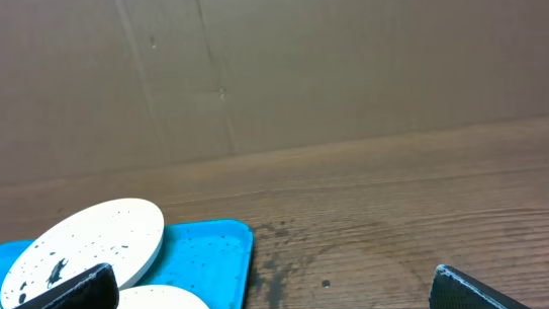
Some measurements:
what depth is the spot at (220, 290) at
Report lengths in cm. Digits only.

33.1

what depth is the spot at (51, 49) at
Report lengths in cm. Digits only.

60.3

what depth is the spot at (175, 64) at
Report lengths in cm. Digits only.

59.3

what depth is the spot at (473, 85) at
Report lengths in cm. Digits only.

55.7

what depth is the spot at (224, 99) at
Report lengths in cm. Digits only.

61.1

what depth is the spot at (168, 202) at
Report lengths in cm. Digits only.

52.8

